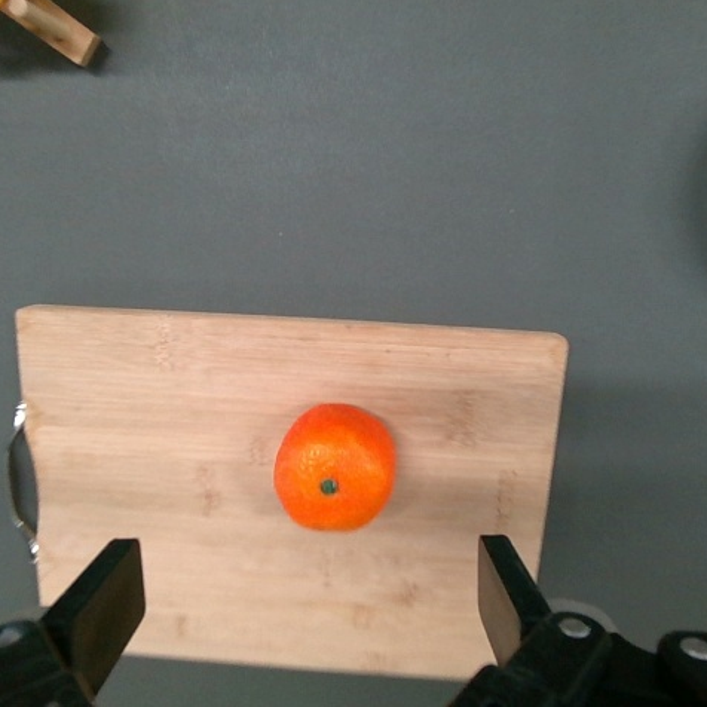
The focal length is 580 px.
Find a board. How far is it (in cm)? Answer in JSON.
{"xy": [161, 413], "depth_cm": 36.0}
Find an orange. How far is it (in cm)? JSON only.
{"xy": [336, 458], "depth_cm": 30.3}
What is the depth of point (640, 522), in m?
0.373
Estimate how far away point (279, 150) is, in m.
0.333
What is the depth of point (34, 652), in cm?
10.0
